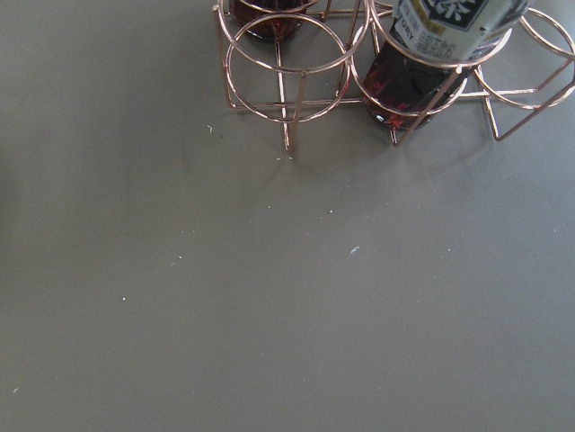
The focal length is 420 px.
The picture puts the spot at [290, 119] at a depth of 333 mm.
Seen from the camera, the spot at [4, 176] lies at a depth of 322 mm.
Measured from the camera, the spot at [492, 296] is 325 mm away.
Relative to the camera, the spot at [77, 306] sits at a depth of 304 mm.
